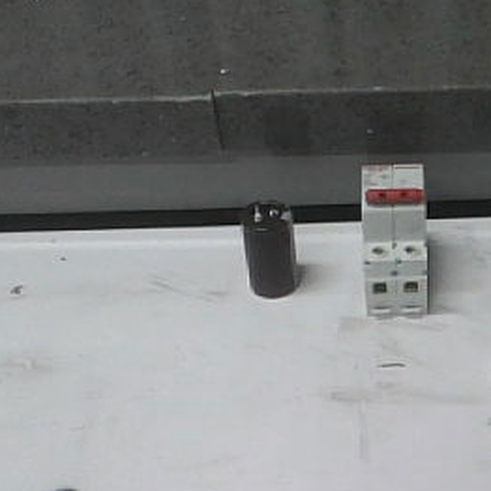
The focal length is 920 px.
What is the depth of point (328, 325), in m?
0.52
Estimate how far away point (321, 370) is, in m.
0.50
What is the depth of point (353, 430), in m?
0.46
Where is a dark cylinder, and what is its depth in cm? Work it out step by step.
Pixel: (267, 225)
Endpoints: (264, 203), (277, 296)
Apparent size = √((277 - 264)² + (296 - 203)²) = 94 px
Physical size ≈ 5.6 cm
Distance from the camera = focal length · physical size / apparent size = 920 · 5.6 / 94 = 54.8 cm
